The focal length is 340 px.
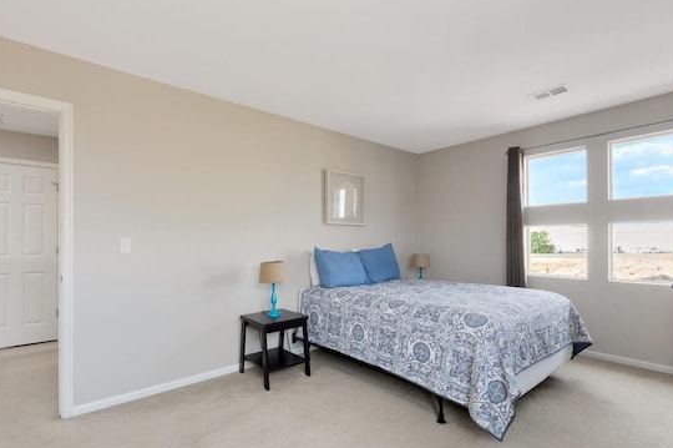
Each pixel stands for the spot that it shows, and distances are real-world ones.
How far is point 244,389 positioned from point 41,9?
2.86 m

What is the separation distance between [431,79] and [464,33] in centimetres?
62

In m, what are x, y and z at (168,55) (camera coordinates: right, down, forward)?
(-1.20, -1.20, 2.47)

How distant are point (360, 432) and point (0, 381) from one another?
3.07m

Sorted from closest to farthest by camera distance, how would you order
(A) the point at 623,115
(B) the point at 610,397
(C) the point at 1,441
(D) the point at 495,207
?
(C) the point at 1,441, (B) the point at 610,397, (A) the point at 623,115, (D) the point at 495,207

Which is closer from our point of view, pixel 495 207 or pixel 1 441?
pixel 1 441

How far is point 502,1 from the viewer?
1973mm

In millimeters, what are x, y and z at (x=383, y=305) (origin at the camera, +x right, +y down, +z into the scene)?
(391, 688, 2839)

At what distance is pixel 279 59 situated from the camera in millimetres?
2541

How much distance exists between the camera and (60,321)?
2322 mm

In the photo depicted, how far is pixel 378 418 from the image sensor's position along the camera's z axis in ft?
7.52

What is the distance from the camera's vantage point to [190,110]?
2.99m

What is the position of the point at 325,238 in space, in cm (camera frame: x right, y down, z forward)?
(-13, 19, 400)

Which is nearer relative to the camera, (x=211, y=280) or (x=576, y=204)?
(x=211, y=280)

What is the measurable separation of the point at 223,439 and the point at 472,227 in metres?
3.80

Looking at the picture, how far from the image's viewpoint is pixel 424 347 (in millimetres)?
2398

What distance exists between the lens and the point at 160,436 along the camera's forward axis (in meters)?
2.05

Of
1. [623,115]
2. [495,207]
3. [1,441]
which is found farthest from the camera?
[495,207]

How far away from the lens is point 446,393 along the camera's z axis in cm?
221

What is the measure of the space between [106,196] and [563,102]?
162 inches

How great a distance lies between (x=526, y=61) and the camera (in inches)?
103

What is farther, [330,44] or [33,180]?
[33,180]

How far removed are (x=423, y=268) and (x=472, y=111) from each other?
2.30m
